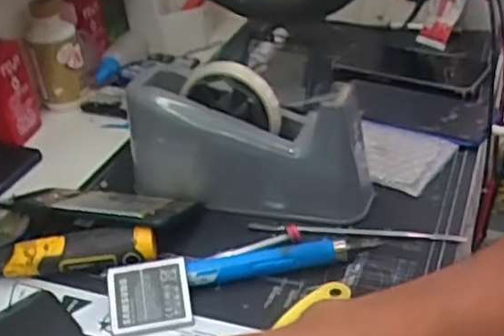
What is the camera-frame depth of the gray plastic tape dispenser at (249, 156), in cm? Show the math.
Opposite edges: (129, 132), (365, 157)
True size across the view ≈ 19.6 cm
Apparent size = √((365 − 129)² + (157 − 132)²) = 237 px
Focal length ≈ 670 px
Depth = focal length × true size / apparent size = 670 × 19.6 / 237 = 55.4 cm
